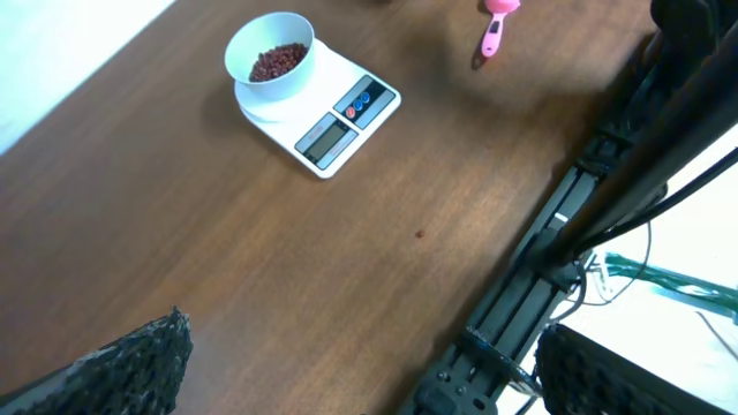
pixel column 683, row 226 compared to pixel column 580, row 90, nearer: pixel column 683, row 226
pixel column 603, row 190 compared to the pink spoon at column 494, row 34, nearer: pixel column 603, row 190
pixel column 442, row 150 compared to pixel column 360, row 337, nearer: pixel column 360, row 337
pixel column 352, row 22 compared to pixel column 481, row 85, nearer: pixel column 481, row 85
Euclidean pixel column 683, row 226–pixel column 360, row 337: 35.1 cm
